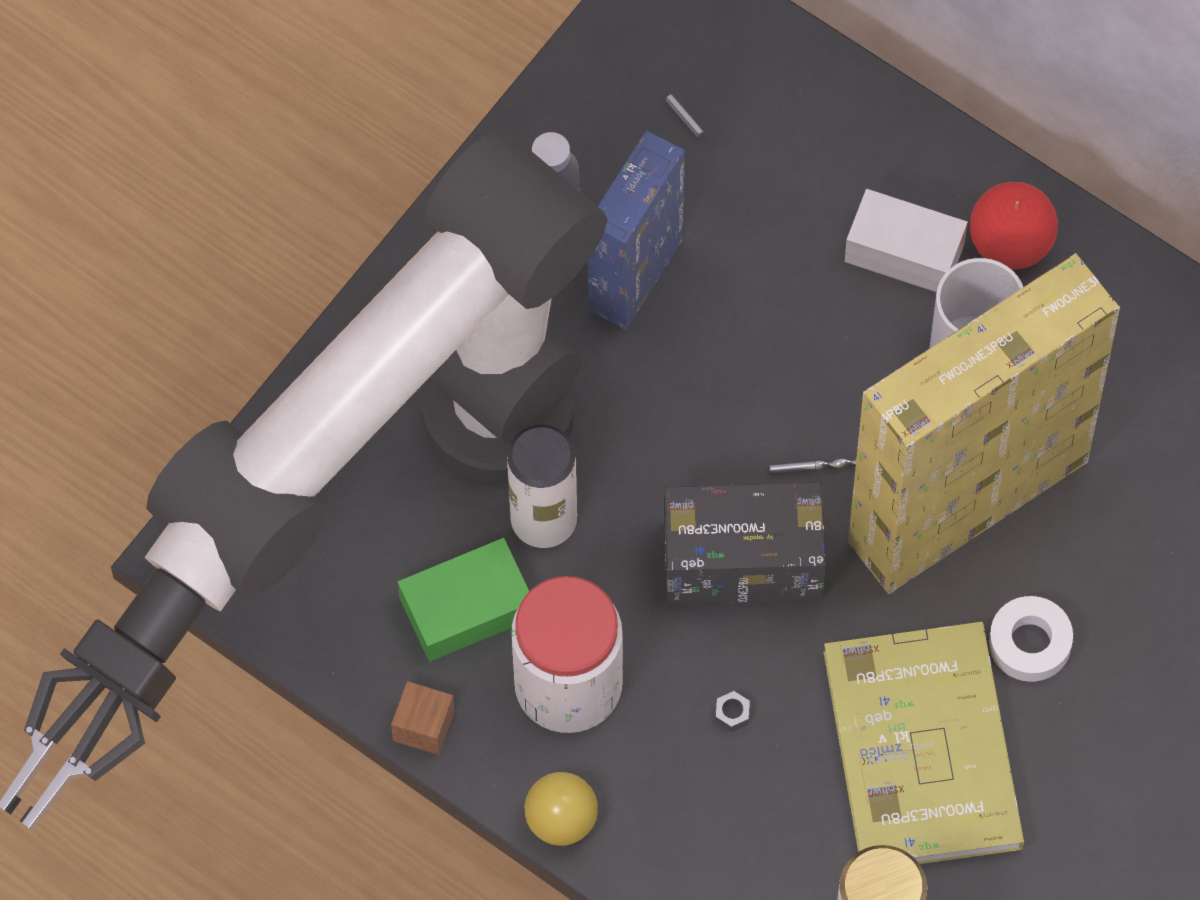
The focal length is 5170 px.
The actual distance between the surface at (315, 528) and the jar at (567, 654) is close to 0.22 m.
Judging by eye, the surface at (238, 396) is 4.95 m from the camera.
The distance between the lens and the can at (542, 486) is 4.00 m.
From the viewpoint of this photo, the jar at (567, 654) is 3.94 m away.
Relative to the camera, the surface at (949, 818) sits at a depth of 4.01 m.
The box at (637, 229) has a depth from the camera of 4.06 m.
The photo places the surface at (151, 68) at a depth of 5.09 m.
